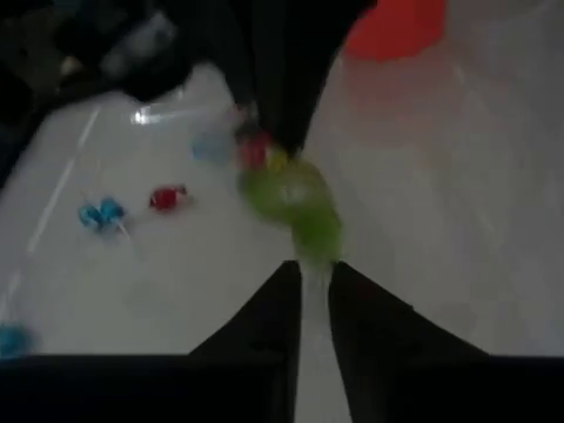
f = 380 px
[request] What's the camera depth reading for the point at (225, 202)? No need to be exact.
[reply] About 34 centimeters.
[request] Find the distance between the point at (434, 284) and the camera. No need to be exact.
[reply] That's 23 centimeters.
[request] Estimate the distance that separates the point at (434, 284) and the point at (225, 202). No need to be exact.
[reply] About 18 centimeters.
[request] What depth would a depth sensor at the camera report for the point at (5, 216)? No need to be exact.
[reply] I'd estimate 43 centimeters.
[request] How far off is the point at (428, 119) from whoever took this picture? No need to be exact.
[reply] Roughly 32 centimeters from the viewpoint.
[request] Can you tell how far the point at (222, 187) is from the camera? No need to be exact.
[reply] 35 centimeters from the camera.
